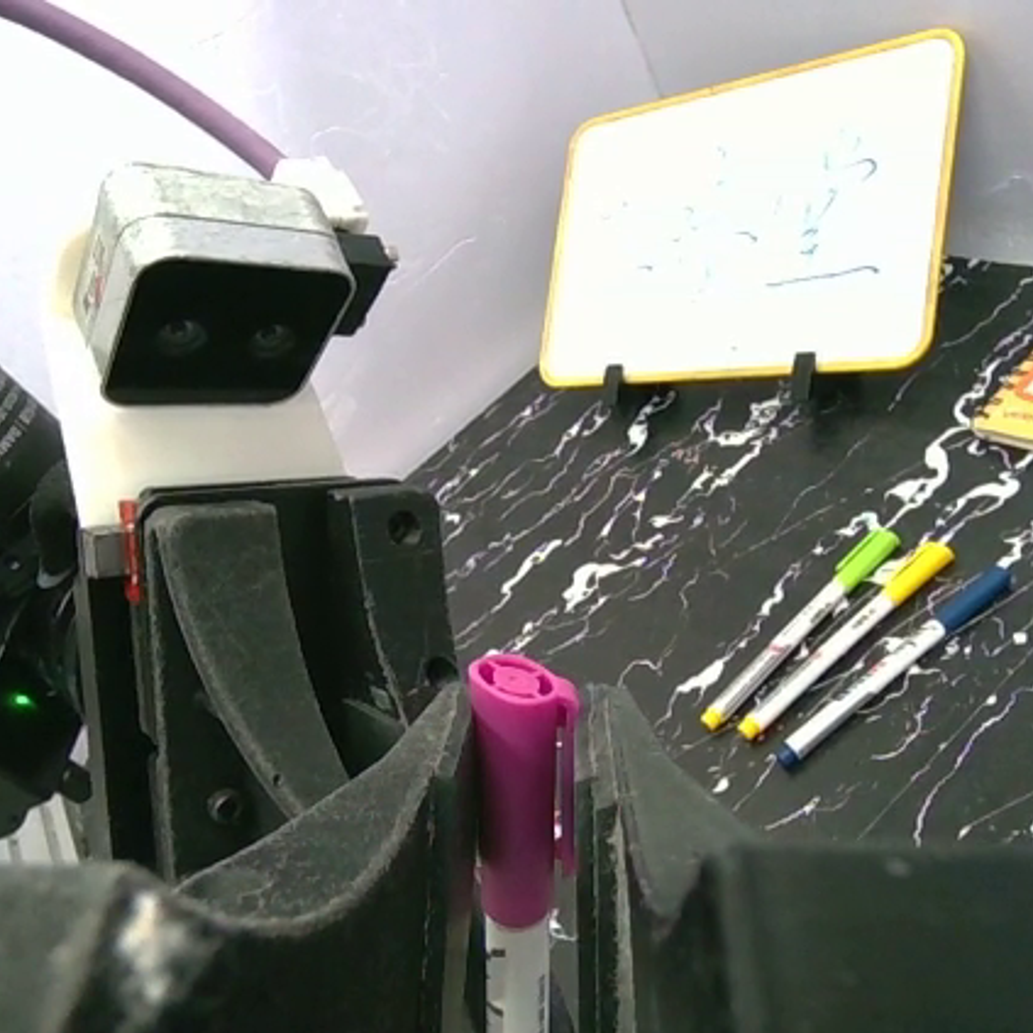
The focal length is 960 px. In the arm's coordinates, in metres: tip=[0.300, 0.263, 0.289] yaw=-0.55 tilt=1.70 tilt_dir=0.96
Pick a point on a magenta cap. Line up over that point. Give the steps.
Magenta cap: pixel (521, 702)
Going straight down, the gripper lands: below the picture
Offset right in the picture ≈ 0.007 m
Offset up in the picture ≈ -0.016 m, ignoring height (the point only appears above the landing spot because of the viewpoint)
Picture right, in the arm's axes = (cos(yaw), sin(yaw)) = (cos(-0.55), sin(-0.55)) = (0.853, -0.523)
Picture up, in the arm's axes = (-sin(yaw), cos(yaw)) = (0.523, 0.853)
Move = offset right × picture right + offset up × picture up = 0.007 × (0.853, -0.523) + (-0.016) × (0.523, 0.853) = (-0.002, -0.017) m
Goal = tip + move = (0.300, 0.263) + (-0.002, -0.017) = (0.298, 0.246) m
Length of the move = √((-0.002)² + (-0.017)²) = 0.017 m
Lined up to begin with (within 0.02 m)? 0.017 < 0.02, so yes
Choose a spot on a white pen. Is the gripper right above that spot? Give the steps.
White pen: pixel (992, 584)
Going straight down, the gripper lands: below the picture
Offset right in the picture ≈ 0.105 m
Offset up in the picture ≈ 0.237 m
Picture right, in the arm's axes = (cos(yaw), sin(yaw)) = (cos(-0.55), sin(-0.55)) = (0.853, -0.523)
Picture up, in the arm's axes = (-sin(yaw), cos(yaw)) = (0.523, 0.853)
Move = offset right × picture right + offset up × picture up = 0.105 × (0.853, -0.523) + 0.237 × (0.523, 0.853) = (0.214, 0.147) m
Goal = tip + move = (0.300, 0.263) + (0.214, 0.147) = (0.514, 0.410) m
Length of the move = √(0.214² + 0.147²) = 0.260 m
Lined up (within 0.02 m)? 0.260 ≥ 0.02, so no
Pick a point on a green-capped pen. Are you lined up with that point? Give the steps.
Green-capped pen: pixel (880, 543)
Going straight down, the gripper lands: below the picture
Offset right in the picture ≈ 0.064 m
Offset up in the picture ≈ 0.288 m
Picture right, in the arm's axes = (cos(yaw), sin(yaw)) = (cos(-0.55), sin(-0.55)) = (0.853, -0.523)
Picture up, in the arm's axes = (-sin(yaw), cos(yaw)) = (0.523, 0.853)
Move = offset right × picture right + offset up × picture up = 0.064 × (0.853, -0.523) + 0.288 × (0.523, 0.853) = (0.205, 0.212) m
Goal = tip + move = (0.300, 0.263) + (0.205, 0.212) = (0.505, 0.475) m
Length of the move = √(0.205² + 0.212²) = 0.295 m
Lined up (within 0.02 m)? 0.295 ≥ 0.02, so no
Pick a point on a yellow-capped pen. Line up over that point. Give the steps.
Yellow-capped pen: pixel (934, 555)
Going straight down, the gripper lands: below the picture
Offset right in the picture ≈ 0.086 m
Offset up in the picture ≈ 0.266 m
Picture right, in the arm's axes = (cos(yaw), sin(yaw)) = (cos(-0.55), sin(-0.55)) = (0.853, -0.523)
Picture up, in the arm's axes = (-sin(yaw), cos(yaw)) = (0.523, 0.853)
Move = offset right × picture right + offset up × picture up = 0.086 × (0.853, -0.523) + 0.266 × (0.523, 0.853) = (0.212, 0.182) m
Goal = tip + move = (0.300, 0.263) + (0.212, 0.182) = (0.512, 0.445) m
Length of the move = √(0.212² + 0.182²) = 0.279 m
Lined up to begin with (within 0.02 m)? 0.279 ≥ 0.02, so no
